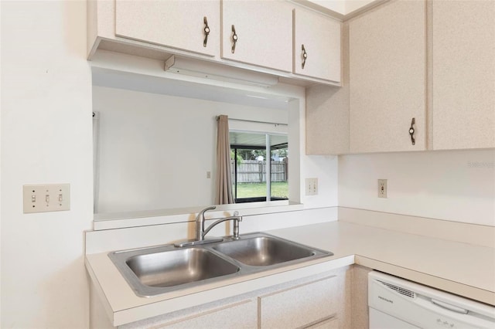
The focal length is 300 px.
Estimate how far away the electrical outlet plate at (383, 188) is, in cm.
189.2
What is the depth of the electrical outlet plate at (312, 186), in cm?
204.7
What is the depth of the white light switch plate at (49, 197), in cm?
123.1
